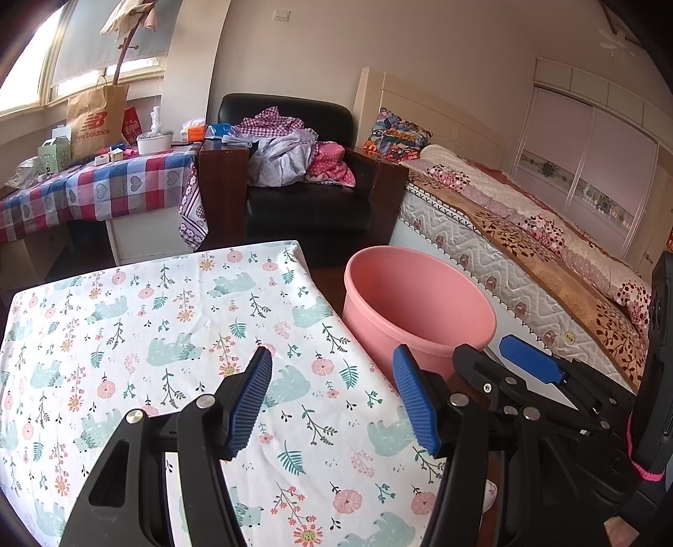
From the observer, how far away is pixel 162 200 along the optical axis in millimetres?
770

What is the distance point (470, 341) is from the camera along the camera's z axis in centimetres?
34.4

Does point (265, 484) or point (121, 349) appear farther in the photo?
point (121, 349)

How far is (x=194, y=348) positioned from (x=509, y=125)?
3256mm

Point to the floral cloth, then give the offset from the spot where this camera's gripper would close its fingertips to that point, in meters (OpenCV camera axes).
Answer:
[147, 320], offset (-0.219, 0.005, 0.114)

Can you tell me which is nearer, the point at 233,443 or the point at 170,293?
the point at 233,443

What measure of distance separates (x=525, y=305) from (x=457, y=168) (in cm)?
87.4

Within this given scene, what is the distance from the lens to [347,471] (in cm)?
17.1

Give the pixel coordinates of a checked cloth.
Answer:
[97, 189]

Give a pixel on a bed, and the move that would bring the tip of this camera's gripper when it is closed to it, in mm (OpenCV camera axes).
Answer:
(526,236), offset (786, -239, 706)

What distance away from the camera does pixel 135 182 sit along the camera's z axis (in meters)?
0.666

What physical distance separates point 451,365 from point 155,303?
1.195ft

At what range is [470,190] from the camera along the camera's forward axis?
1.089m

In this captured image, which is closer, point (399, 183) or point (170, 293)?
point (170, 293)

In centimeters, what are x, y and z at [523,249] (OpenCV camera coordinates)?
(66.3, -12.9, 73.1)

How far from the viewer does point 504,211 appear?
96.8 cm

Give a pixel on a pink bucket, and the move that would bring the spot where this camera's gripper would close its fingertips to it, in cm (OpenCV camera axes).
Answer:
(421,303), offset (15.6, -0.3, 32.0)

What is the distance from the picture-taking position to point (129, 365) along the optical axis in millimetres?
195

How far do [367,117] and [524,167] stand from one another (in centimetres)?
230.3

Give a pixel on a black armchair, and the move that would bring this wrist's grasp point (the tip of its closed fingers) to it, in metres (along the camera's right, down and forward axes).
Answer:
(303, 185), offset (-0.136, -0.470, 0.934)

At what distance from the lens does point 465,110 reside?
5.497 feet

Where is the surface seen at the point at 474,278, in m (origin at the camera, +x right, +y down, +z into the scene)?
(0.549, -0.030, 0.917)
